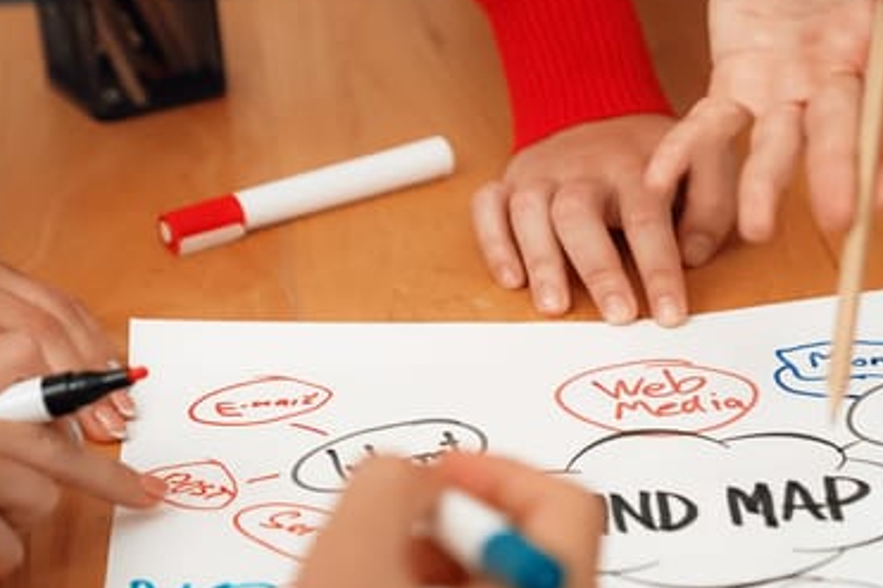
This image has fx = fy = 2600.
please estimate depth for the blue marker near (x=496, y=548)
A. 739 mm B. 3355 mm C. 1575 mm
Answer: A. 739 mm
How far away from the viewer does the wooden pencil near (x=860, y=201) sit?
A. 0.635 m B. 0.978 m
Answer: B. 0.978 m
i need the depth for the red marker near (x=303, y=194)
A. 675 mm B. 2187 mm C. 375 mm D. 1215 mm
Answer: D. 1215 mm
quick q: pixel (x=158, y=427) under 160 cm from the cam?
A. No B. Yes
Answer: B. Yes
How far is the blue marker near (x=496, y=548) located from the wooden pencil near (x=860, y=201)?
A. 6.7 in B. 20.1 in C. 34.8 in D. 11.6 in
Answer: D. 11.6 in
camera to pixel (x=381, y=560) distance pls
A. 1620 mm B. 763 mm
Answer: B. 763 mm
